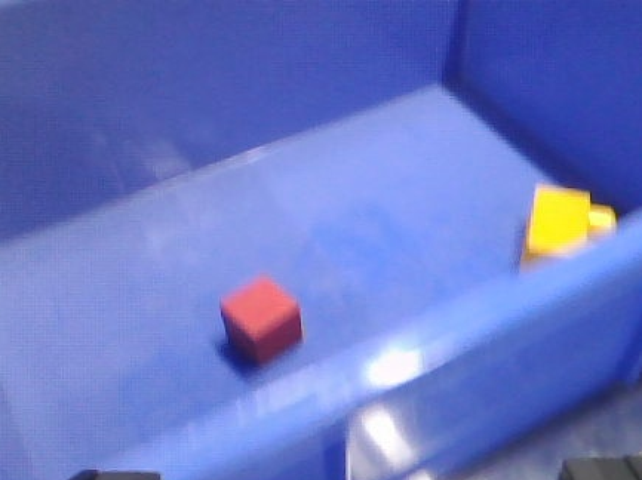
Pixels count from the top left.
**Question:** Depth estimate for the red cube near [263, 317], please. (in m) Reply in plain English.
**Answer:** From the lens, the red cube near [263, 317] is about 0.425 metres away.

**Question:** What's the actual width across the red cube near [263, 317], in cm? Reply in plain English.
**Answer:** The red cube near [263, 317] has a width of 4.7 centimetres.

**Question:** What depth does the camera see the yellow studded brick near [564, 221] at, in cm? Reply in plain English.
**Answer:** In this image, the depth of the yellow studded brick near [564, 221] is roughly 47.3 centimetres.

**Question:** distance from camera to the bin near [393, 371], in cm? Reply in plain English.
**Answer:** Along the camera's viewing axis, the bin near [393, 371] is 25.4 centimetres out.

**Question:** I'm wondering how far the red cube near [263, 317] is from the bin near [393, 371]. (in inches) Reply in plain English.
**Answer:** The segment joining the bin near [393, 371] and the red cube near [263, 317] has a length of 7.3 inches.

